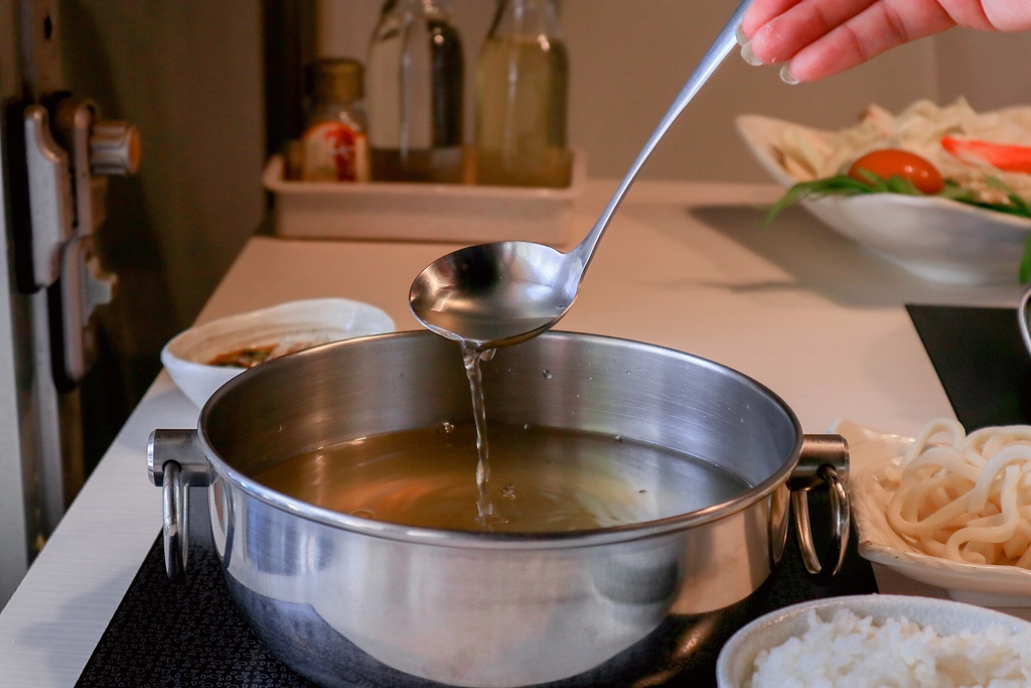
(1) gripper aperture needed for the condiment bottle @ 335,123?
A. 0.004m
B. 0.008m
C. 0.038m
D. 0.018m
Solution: C
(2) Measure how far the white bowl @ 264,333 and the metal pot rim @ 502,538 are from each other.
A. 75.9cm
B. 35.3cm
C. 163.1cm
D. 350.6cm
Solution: B
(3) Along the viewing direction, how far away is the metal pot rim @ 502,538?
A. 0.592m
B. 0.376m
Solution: A
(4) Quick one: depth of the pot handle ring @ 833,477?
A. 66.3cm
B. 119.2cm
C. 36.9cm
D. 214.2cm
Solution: A
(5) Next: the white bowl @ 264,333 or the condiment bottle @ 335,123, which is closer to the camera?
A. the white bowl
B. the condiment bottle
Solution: A
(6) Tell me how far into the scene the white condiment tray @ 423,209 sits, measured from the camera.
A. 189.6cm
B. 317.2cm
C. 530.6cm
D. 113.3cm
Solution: D
